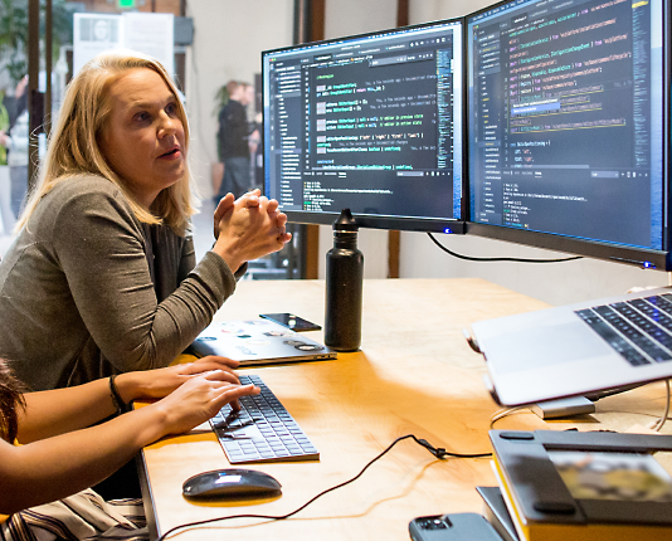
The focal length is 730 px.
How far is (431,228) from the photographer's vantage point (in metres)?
1.33

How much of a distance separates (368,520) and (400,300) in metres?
1.21

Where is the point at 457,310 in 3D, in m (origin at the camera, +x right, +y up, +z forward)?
(0.29, -0.09, 1.72)

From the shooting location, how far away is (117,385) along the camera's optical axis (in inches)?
43.6

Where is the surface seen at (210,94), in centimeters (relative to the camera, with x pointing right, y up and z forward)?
(-61, 86, 360)

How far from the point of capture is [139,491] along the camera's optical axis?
124 centimetres

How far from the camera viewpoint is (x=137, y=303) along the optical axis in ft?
3.93

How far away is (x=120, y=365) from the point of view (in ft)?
3.94

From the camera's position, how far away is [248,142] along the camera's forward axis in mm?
3689

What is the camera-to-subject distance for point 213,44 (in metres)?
3.58

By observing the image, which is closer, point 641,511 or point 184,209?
point 641,511

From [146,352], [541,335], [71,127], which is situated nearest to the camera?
[541,335]

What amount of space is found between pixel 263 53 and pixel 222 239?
0.49 m

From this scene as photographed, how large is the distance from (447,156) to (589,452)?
0.70 m

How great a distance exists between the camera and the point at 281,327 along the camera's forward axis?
4.90ft

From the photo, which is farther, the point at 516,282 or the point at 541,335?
the point at 516,282

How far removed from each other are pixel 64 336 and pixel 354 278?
0.52m

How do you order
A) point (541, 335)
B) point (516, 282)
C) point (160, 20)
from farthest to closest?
point (160, 20)
point (516, 282)
point (541, 335)

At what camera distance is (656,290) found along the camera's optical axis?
810 millimetres

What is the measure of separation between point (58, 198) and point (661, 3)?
0.96 metres

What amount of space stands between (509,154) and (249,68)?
8.84 feet

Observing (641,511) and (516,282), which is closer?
(641,511)

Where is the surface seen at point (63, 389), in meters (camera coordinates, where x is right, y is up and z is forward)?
(-0.43, -0.19, 1.16)
